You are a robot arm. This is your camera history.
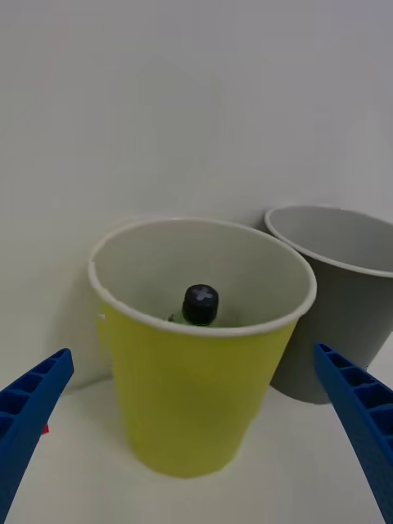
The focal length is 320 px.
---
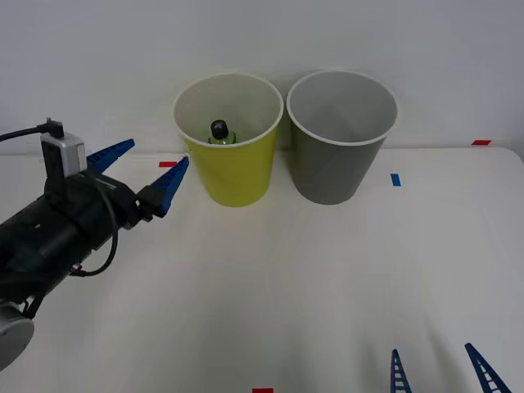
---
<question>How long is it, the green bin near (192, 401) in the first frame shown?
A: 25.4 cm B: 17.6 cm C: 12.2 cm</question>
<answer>A</answer>
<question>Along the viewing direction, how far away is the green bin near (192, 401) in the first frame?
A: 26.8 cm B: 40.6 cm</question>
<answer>A</answer>
